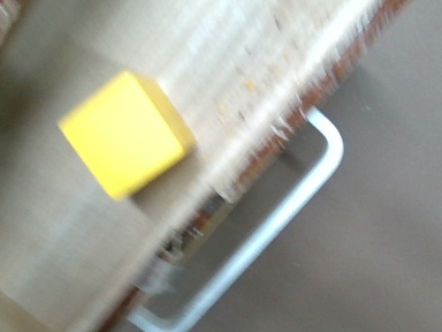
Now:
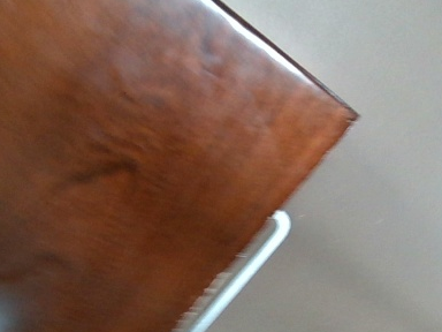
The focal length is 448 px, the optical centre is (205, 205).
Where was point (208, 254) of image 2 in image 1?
out of view
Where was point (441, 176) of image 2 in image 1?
out of view
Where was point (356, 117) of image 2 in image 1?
out of view
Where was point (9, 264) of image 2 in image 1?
out of view
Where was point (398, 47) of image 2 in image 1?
out of view
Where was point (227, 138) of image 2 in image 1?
out of view
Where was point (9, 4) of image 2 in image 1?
out of view
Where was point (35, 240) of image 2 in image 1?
out of view
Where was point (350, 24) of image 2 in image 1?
out of view
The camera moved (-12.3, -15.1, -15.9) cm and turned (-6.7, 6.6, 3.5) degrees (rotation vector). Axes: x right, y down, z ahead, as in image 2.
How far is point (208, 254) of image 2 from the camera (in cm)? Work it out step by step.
Same point in image 1: out of view, so can't triangulate
Depth by eye ~ 31.8 cm
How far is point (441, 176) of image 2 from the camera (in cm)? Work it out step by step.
Same point in image 1: out of view, so can't triangulate
Depth by eye ~ 51.3 cm
